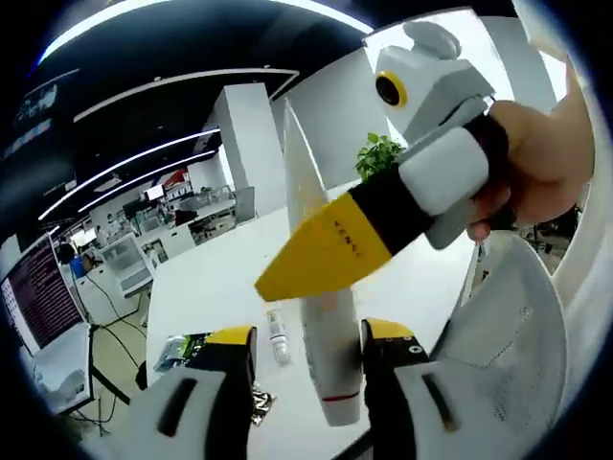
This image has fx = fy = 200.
further back: the white table near x=210, y=287 or the spot at pixel x=278, y=118: The spot at pixel x=278, y=118.
the green packet near x=182, y=351 depth (from camera): 12.6 in.
the spot at pixel x=167, y=112 depth from viewpoint: 97.2 in.
